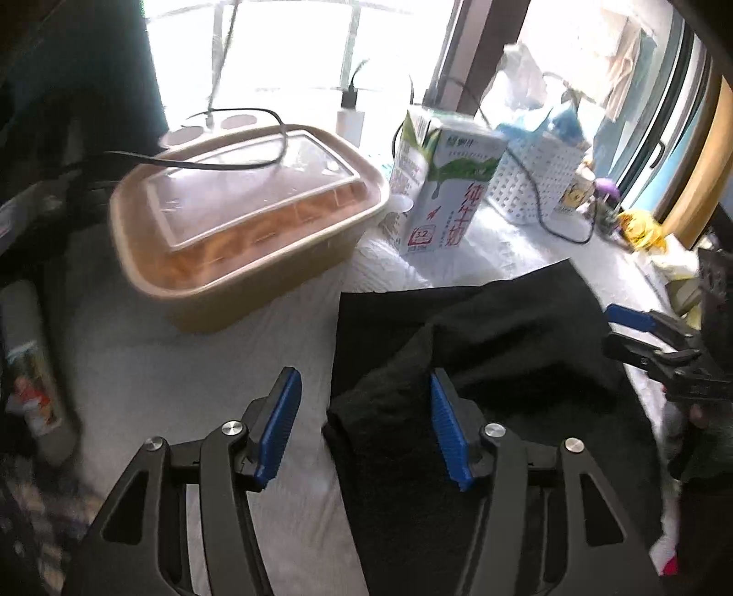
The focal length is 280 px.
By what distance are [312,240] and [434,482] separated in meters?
0.137

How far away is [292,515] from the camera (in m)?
0.104

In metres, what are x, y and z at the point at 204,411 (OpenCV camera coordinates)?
(-0.085, 0.057, 0.125)

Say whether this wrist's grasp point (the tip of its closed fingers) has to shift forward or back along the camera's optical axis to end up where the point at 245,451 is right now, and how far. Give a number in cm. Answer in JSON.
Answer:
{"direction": "back", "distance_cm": 6.2}

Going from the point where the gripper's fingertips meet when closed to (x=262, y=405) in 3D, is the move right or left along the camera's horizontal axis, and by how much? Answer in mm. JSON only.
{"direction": "left", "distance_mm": 34}

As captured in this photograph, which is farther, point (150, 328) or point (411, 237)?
point (411, 237)

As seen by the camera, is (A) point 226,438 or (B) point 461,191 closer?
(A) point 226,438

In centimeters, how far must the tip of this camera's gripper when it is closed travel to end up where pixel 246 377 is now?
6.5

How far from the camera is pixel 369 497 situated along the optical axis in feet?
0.373

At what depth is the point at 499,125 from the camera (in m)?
0.218

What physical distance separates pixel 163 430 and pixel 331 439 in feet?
0.306

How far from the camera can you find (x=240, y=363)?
0.478 ft

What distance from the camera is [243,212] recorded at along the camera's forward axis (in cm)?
12.5

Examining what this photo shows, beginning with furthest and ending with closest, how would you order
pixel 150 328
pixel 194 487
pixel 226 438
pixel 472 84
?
pixel 472 84
pixel 150 328
pixel 194 487
pixel 226 438

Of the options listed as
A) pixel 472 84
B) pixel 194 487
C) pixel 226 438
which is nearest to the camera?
pixel 226 438

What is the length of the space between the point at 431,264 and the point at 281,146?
146 mm

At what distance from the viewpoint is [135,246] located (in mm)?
100

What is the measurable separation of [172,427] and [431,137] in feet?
0.727

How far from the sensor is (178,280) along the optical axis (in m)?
0.104

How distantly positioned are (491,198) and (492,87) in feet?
0.468

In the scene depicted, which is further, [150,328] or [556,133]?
[556,133]

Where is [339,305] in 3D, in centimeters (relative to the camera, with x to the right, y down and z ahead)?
(-1.5, 0.0, 17.7)

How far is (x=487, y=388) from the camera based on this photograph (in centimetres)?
14.5

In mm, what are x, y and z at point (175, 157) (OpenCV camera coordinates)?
(-120, -95, 132)

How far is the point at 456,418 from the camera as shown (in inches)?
3.31

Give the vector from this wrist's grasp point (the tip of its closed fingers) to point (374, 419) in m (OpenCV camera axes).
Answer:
(0.006, 0.022, 0.001)

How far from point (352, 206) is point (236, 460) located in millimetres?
142
